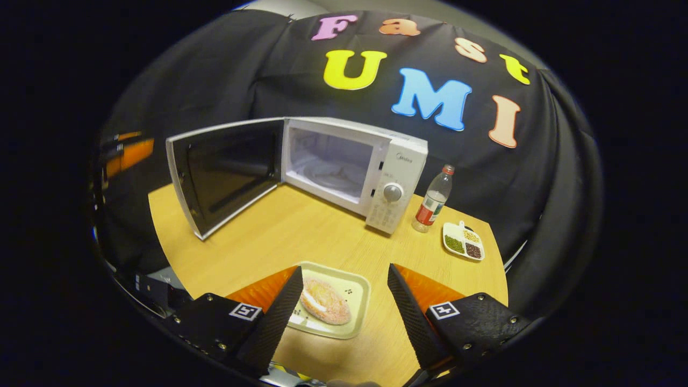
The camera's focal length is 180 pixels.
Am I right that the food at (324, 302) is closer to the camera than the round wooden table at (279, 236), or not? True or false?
true
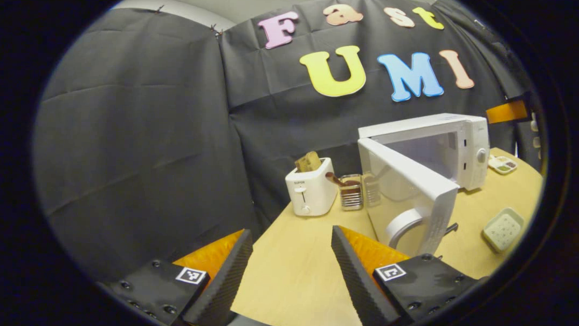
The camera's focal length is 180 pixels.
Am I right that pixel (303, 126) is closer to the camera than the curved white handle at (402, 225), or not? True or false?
false
